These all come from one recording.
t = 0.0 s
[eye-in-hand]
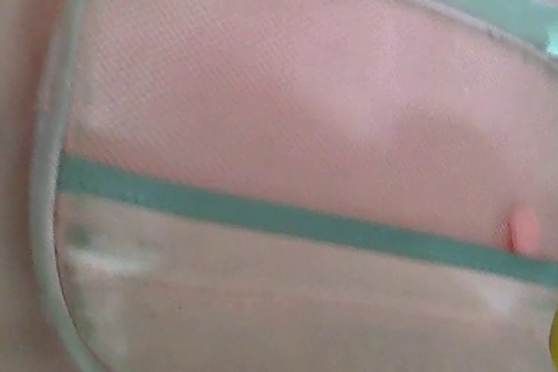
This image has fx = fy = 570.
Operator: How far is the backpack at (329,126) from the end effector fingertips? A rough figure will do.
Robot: 0.10 m
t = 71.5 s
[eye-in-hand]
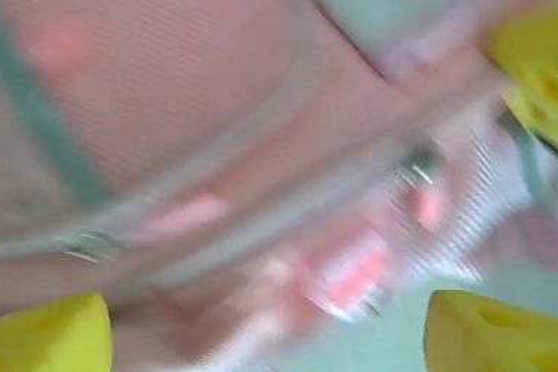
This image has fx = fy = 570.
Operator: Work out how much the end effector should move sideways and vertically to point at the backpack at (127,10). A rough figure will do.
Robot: left: 0.04 m, then up: 0.02 m
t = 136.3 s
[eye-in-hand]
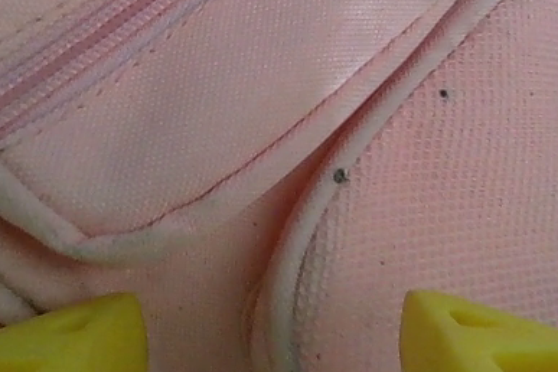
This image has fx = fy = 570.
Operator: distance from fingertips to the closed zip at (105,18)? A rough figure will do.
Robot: 0.05 m
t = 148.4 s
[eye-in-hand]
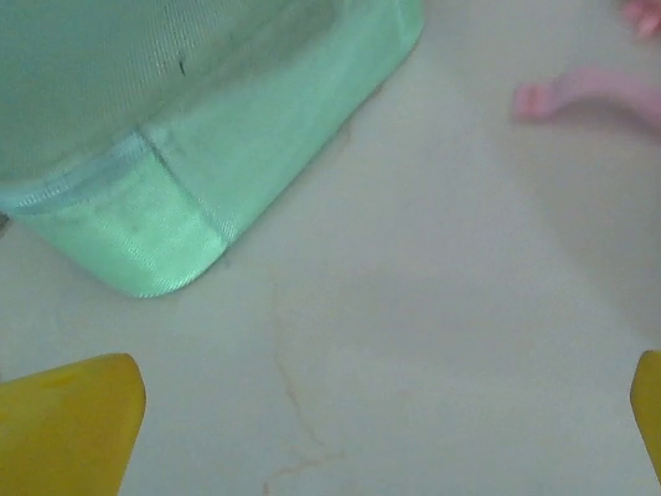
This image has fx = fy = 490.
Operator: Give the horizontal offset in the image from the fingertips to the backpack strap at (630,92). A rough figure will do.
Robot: right: 0.12 m
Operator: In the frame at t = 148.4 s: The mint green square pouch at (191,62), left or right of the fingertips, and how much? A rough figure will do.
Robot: left: 0.08 m
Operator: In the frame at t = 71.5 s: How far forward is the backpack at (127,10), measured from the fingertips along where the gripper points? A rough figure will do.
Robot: 0.10 m
